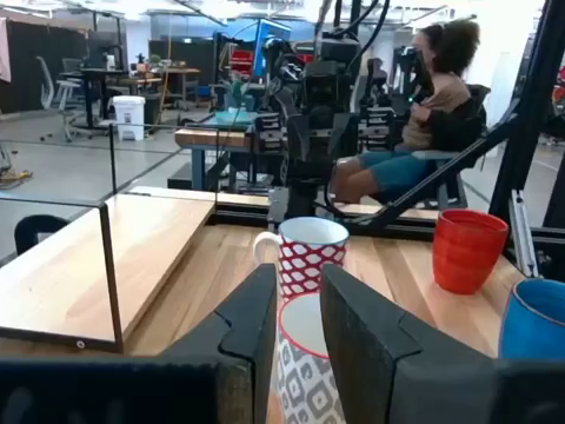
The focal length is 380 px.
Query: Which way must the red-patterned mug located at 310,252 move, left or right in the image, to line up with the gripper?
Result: Left
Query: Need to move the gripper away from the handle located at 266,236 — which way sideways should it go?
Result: Right
